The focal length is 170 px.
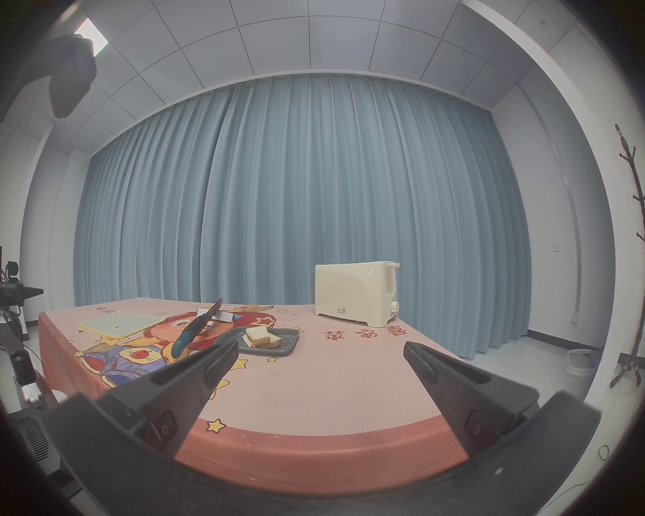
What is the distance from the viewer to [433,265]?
115.0 cm

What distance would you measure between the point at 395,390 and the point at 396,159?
143.6cm

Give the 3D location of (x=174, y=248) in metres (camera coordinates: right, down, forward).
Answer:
(-1.246, -0.084, 1.197)

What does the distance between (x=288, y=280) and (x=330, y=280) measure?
0.727 m

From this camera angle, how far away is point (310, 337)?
1.120ft

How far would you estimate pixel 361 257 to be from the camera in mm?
1172

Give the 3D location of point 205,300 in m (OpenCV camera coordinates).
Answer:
(-0.860, 0.311, 1.122)

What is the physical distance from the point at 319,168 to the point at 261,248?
2.316ft

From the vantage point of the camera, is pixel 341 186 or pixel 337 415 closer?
pixel 337 415

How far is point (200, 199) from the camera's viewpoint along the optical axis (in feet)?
3.825

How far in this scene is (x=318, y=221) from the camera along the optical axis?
1168 millimetres

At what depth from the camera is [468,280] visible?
1119 millimetres

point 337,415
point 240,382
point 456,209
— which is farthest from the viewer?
point 456,209

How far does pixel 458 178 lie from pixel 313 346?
65.60 inches

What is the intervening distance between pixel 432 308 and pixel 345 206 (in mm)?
986

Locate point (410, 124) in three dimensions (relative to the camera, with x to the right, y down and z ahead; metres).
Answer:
(0.753, -1.153, 1.171)

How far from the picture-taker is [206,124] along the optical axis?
1214mm

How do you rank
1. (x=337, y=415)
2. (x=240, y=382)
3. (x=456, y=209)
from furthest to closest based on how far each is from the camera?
(x=456, y=209), (x=240, y=382), (x=337, y=415)

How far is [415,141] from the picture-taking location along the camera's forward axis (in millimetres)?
1166

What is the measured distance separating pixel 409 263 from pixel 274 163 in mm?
1236

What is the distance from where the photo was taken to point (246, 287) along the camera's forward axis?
1.194 meters

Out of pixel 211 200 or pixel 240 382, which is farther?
pixel 211 200
